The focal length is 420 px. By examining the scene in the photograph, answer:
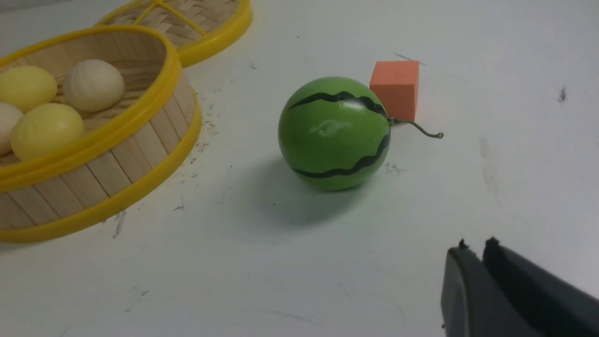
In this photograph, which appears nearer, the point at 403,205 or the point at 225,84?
the point at 403,205

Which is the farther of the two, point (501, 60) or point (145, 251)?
point (501, 60)

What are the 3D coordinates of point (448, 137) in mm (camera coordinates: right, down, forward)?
(109, -30, 331)

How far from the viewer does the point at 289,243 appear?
279mm

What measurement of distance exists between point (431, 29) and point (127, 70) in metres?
0.310

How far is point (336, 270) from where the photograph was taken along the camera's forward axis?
0.259 meters

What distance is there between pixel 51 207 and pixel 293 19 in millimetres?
349

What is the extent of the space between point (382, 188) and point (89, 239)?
0.220 m

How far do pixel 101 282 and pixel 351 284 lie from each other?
0.544ft

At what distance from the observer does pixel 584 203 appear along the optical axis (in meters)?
0.267

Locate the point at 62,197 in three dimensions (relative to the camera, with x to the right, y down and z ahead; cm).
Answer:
(-17.8, 1.5, 30.9)

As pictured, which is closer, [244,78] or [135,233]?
[135,233]

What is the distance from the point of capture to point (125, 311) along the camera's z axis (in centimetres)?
26.3

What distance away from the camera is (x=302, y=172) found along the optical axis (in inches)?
11.14

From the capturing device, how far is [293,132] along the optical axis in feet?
0.886

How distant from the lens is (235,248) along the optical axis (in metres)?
0.285

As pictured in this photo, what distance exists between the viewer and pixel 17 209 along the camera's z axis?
1.018 feet

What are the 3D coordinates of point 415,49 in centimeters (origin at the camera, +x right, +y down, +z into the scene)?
(10.7, -12.6, 42.4)

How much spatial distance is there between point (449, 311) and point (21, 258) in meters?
0.331

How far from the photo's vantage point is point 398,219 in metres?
0.282

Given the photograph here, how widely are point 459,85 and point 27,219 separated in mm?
363
